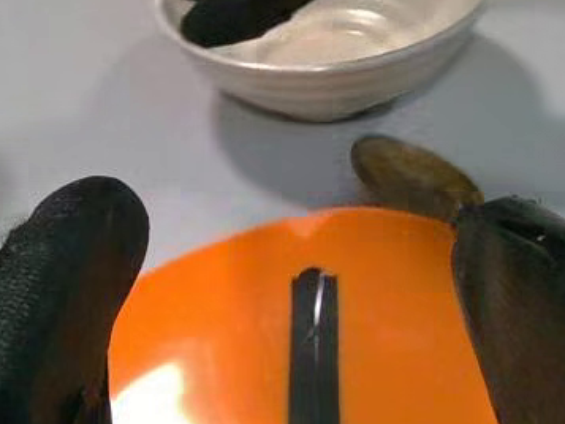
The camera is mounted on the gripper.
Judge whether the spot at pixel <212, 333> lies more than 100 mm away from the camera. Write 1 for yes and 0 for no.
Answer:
1
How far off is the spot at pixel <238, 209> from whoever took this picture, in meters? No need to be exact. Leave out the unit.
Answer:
0.30
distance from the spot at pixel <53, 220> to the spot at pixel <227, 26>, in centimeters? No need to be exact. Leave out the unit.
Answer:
21
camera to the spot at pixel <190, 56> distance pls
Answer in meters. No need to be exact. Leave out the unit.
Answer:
0.29
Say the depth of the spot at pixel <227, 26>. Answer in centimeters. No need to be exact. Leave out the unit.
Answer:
27
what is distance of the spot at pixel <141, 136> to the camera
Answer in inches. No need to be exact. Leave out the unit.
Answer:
13
